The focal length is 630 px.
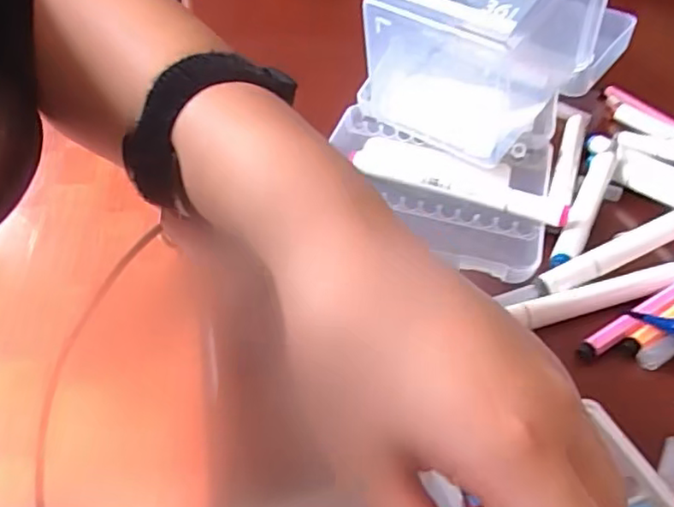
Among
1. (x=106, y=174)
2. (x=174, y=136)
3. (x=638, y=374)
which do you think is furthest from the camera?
(x=106, y=174)

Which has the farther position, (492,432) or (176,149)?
(176,149)

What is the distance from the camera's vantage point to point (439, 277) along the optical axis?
0.642 ft

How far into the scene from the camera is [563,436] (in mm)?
152

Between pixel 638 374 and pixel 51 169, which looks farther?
pixel 51 169

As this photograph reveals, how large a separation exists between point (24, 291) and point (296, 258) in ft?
4.25

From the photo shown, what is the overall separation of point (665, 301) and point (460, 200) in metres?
0.13

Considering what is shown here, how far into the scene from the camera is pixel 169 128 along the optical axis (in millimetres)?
230

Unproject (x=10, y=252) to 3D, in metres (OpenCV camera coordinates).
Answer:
(-0.734, -0.003, 1.411)

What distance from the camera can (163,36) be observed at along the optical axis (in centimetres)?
25.5

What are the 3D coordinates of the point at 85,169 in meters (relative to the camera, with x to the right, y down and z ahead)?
(-0.616, -0.204, 1.535)

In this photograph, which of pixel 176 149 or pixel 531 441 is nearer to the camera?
pixel 531 441

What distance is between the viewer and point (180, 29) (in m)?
0.26

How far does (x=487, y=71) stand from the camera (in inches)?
20.77

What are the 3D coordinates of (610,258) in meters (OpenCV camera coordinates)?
(0.157, 0.003, 0.360)

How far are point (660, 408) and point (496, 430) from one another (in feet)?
0.66

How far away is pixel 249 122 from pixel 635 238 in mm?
250

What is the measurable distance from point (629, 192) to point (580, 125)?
8.2cm

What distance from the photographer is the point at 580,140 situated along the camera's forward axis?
47.9 cm

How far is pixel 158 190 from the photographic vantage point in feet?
0.81

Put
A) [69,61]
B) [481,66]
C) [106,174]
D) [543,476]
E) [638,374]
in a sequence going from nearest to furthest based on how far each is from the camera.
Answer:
[543,476], [69,61], [638,374], [481,66], [106,174]

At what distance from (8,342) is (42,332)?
6.2cm

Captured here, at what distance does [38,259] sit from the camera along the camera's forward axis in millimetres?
1397
